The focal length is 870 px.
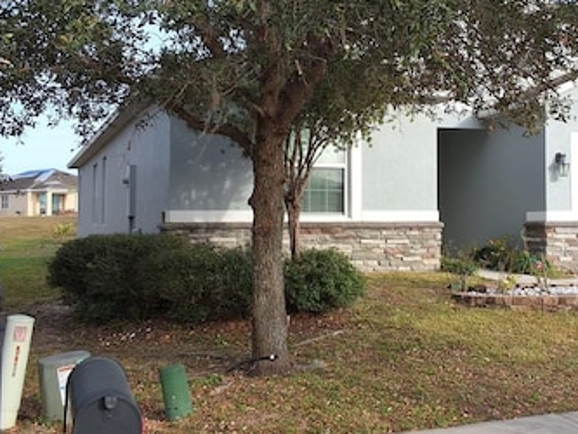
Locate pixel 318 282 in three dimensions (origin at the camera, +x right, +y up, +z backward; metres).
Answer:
(0.36, -0.77, -10.34)

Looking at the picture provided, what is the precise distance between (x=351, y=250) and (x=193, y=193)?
2715 millimetres

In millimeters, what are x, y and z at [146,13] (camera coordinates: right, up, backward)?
(-845, 1227, -5313)

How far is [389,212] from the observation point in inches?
570

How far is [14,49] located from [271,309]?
10.0 feet

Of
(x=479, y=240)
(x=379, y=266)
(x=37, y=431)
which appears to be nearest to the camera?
(x=37, y=431)

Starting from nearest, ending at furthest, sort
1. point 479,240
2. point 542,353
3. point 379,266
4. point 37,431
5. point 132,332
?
point 37,431 → point 542,353 → point 132,332 → point 379,266 → point 479,240

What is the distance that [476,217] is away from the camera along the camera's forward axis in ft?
58.1

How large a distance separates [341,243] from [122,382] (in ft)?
37.6

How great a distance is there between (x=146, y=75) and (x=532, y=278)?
8.55 metres

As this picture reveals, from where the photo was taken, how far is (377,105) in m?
9.26

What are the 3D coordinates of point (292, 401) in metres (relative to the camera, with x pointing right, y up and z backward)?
(0.04, -1.46, -6.96)

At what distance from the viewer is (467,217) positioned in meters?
18.0

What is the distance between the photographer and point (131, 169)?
57.1 ft

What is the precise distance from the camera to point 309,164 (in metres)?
11.9

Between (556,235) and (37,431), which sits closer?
(37,431)

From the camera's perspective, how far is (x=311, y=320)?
10.4 m

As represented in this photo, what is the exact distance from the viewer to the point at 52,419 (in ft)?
21.9

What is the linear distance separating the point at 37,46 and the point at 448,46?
3129mm

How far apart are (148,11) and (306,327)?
218 inches

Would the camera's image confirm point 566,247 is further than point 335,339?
Yes

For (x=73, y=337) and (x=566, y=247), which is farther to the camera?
(x=566, y=247)

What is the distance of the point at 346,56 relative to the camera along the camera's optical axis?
5680 millimetres
